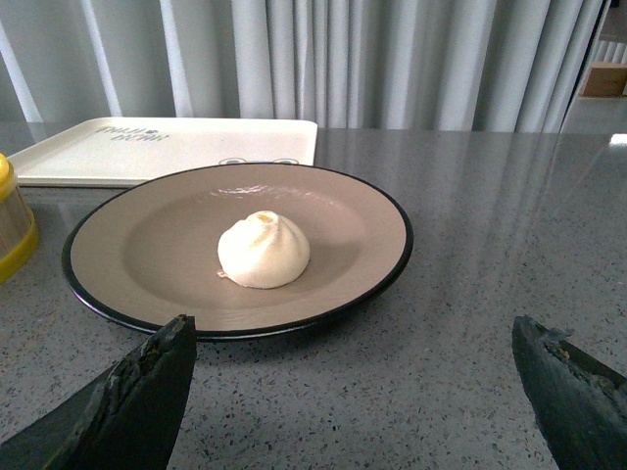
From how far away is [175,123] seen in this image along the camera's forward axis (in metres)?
0.658

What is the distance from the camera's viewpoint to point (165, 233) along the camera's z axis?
0.974 feet

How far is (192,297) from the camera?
24.9cm

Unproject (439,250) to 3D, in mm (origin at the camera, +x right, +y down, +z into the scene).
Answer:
(107, 9, 330)

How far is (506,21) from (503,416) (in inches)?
24.72

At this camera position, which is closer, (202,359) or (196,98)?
(202,359)

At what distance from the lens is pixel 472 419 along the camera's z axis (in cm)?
19.2

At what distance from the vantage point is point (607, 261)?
317mm

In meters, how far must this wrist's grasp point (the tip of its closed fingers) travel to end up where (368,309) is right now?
0.167

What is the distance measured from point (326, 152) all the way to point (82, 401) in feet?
1.693

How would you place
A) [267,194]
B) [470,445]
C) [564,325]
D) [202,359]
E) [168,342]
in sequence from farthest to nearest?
1. [267,194]
2. [564,325]
3. [202,359]
4. [470,445]
5. [168,342]

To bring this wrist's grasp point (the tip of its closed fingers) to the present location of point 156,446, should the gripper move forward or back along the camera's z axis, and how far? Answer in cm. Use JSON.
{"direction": "back", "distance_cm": 1.9}

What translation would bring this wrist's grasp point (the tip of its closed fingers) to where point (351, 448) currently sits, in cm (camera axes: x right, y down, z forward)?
(0.9, 7.4, 7.9)

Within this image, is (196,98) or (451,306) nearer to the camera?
(451,306)

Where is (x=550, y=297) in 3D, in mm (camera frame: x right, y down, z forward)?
(169, 41, 277)

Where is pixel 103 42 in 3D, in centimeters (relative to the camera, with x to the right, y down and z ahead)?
(-33.9, -31.8, 62.2)

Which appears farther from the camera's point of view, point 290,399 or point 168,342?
point 290,399

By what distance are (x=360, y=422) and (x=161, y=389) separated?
13.6 cm

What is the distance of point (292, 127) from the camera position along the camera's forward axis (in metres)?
0.635

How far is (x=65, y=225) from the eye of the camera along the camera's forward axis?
1.197ft

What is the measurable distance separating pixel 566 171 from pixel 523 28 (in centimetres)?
24.9

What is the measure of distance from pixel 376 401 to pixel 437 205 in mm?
258

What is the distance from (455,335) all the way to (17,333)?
0.904 ft

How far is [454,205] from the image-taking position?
408 mm

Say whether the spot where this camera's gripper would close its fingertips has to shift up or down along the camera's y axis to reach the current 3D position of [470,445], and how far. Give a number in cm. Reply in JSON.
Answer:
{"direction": "down", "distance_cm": 7.4}

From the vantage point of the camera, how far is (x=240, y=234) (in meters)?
0.237

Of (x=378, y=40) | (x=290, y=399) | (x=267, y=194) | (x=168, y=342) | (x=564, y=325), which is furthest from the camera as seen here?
(x=378, y=40)
